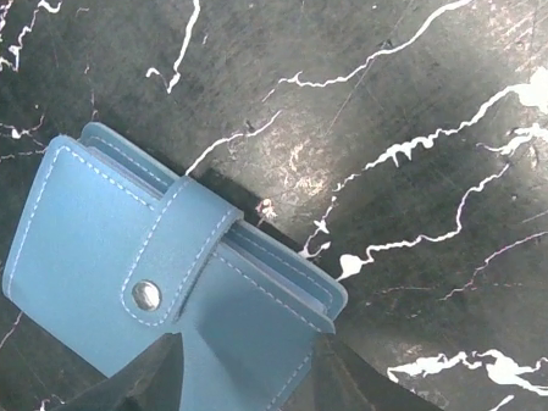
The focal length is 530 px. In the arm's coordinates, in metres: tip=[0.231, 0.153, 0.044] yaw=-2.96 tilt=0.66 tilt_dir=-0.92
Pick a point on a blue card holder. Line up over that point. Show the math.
Blue card holder: at (143, 262)
Spot straight below the gripper: (258, 329)
Error right in the image ≈ -0.035 m
Error up in the image ≈ 0.018 m
Image right, in the arm's axes = (cos(yaw), sin(yaw)) = (cos(-2.96), sin(-2.96)) = (-0.984, -0.181)
Image up, in the arm's axes = (-sin(yaw), cos(yaw)) = (0.181, -0.984)
Move = error right * image right + error up * image up = -0.035 * (-0.984, -0.181) + 0.018 * (0.181, -0.984) = (0.038, -0.011) m
Target = tip + move = (0.231, 0.153) + (0.038, -0.011) = (0.269, 0.142) m
Length of the move = sqrt(0.038^2 + (-0.011)^2) = 0.040 m
Lined up already (within 0.02 m)? 0.040 >= 0.02, so no
